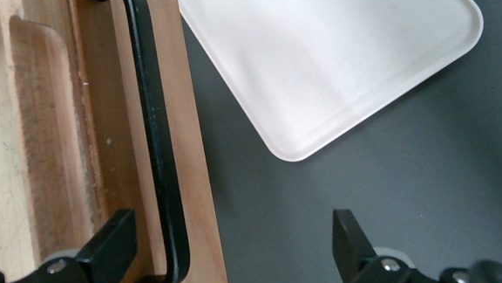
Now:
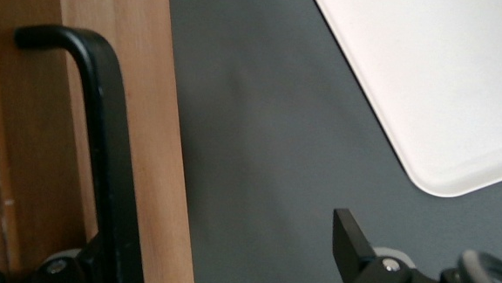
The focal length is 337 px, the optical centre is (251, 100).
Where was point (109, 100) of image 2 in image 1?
on the gripper
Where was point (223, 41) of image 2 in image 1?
hidden
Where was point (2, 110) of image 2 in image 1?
moved
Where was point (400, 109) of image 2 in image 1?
[254, 97]
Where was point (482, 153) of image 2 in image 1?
[316, 122]
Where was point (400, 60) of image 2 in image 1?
[249, 59]
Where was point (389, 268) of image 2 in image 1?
on the gripper
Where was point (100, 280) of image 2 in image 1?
on the gripper
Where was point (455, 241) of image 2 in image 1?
[310, 197]
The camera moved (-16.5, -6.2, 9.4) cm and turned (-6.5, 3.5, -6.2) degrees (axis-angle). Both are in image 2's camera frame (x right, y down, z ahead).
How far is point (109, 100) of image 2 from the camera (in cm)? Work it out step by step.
In image 1: it moves with the camera, so can't triangulate
Depth: about 10.4 cm
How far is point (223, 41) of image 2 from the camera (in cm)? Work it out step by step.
In image 1: hidden, so can't triangulate
Depth: about 37.6 cm
